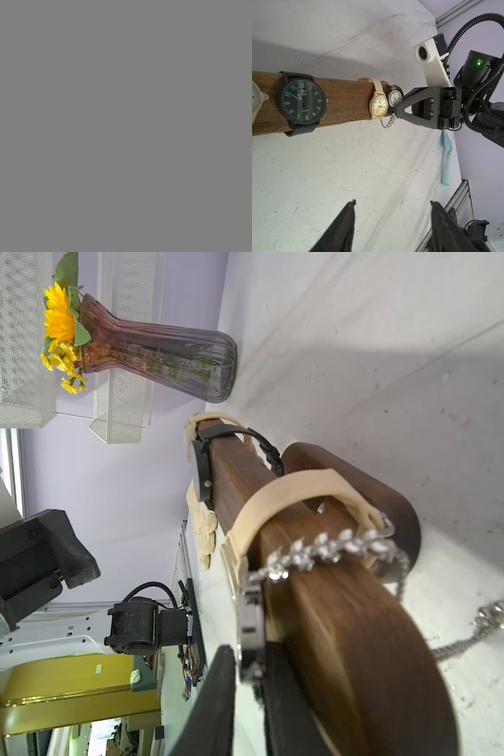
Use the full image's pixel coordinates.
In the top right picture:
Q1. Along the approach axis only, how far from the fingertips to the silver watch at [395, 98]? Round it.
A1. 17 cm.

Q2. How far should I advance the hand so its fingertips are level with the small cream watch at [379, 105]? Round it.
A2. 14 cm.

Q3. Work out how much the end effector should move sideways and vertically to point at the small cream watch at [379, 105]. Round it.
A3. Left by 2 cm, up by 2 cm.

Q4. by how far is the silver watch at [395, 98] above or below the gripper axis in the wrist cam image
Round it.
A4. Up by 2 cm.

